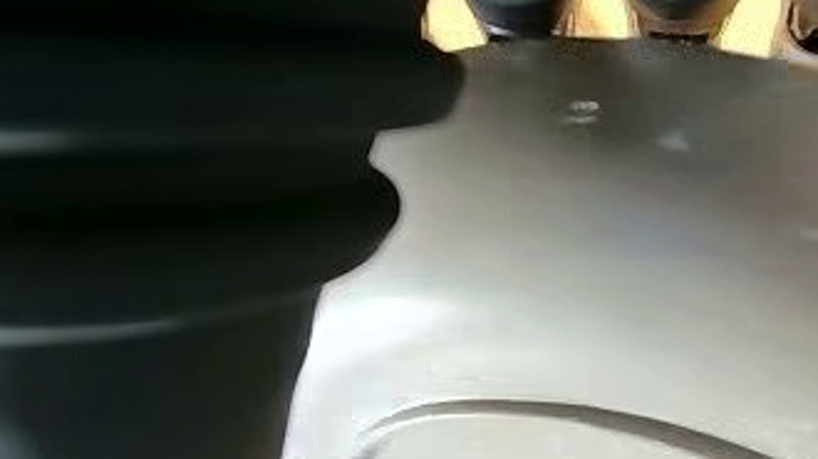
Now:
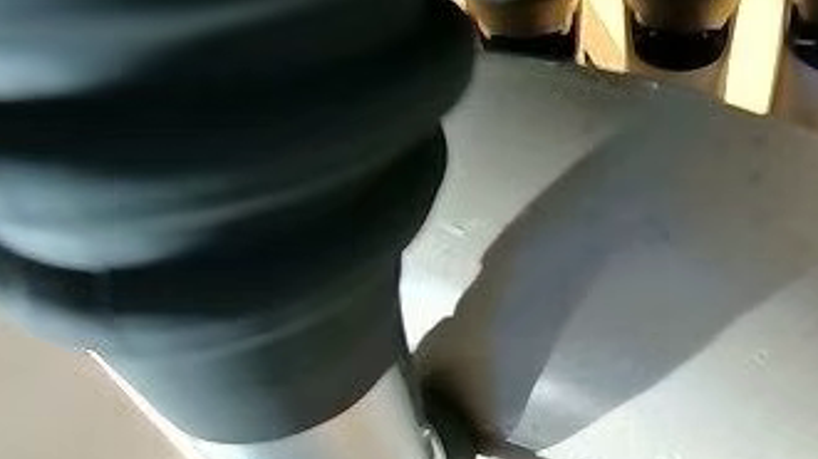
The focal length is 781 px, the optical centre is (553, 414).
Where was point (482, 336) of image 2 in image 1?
moved
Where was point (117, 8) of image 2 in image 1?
on the gripper
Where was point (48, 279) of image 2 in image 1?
on the gripper
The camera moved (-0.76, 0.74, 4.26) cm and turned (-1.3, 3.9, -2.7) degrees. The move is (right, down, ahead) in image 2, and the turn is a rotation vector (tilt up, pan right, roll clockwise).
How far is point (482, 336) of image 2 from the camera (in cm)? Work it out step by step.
Same point in image 1: it moved, so can't triangulate
Depth by eye ≈ 9.9 cm
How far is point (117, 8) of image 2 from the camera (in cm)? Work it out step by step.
Same point in image 1: it moves with the camera, so can't triangulate
Depth by eye ≈ 4.4 cm
